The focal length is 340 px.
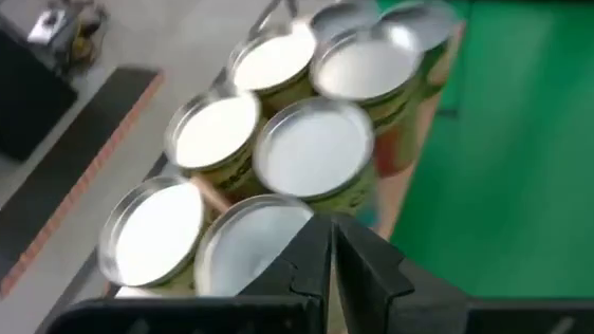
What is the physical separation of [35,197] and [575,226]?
2296 mm

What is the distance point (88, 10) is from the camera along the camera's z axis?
274.4 centimetres

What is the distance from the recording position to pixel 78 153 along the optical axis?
1942mm

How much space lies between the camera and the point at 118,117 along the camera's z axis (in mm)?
2006

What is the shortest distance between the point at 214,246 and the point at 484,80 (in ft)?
1.475

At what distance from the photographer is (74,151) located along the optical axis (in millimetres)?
1966

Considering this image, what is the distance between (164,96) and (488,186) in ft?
6.391

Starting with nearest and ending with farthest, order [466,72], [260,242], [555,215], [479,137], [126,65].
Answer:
1. [260,242]
2. [555,215]
3. [479,137]
4. [466,72]
5. [126,65]

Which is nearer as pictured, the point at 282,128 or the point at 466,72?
the point at 282,128

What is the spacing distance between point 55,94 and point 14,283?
115.4 cm

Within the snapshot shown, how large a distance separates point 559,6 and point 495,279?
0.421m

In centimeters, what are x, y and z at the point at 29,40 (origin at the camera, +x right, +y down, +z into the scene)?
(-202.8, -95.6, 258.1)

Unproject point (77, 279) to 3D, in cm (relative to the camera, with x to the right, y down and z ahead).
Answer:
(-97.1, 49.8, 150.9)

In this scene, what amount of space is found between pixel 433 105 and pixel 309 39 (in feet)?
0.434

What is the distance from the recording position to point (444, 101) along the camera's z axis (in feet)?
1.545

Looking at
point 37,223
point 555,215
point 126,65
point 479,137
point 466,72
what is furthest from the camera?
point 126,65

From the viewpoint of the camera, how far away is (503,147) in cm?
41.4

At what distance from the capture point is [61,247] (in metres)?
1.629

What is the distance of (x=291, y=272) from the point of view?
6.7 centimetres

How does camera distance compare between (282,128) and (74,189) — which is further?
(74,189)

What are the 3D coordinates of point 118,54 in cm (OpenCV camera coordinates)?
(-126.5, -80.0, 242.5)

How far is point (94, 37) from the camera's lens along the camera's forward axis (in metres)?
2.669

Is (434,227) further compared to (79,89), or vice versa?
(79,89)
